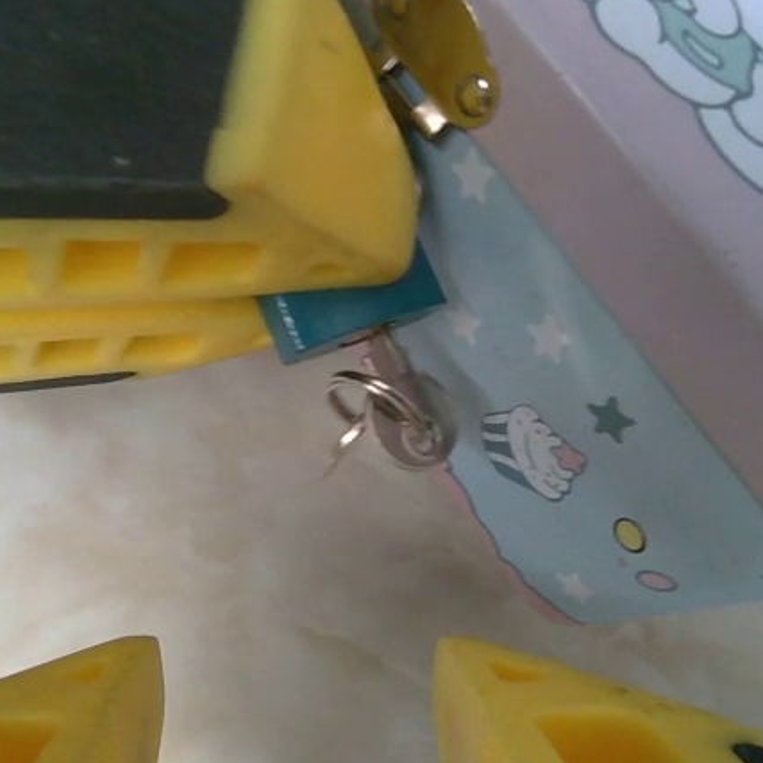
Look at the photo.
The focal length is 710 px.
The along-axis distance from the fingertips to the brass hasp at (435, 41) works out to 2.5 cm.
Laterally, the brass hasp at (435, 41) lies away from the gripper tips by 1.6 cm right.
To aim the arm at the padlock at (352, 318), jog it 0.7 cm right and 4.3 cm up.
From the viewpoint of this photo, the padlock at (352, 318) is 9.0 cm away.
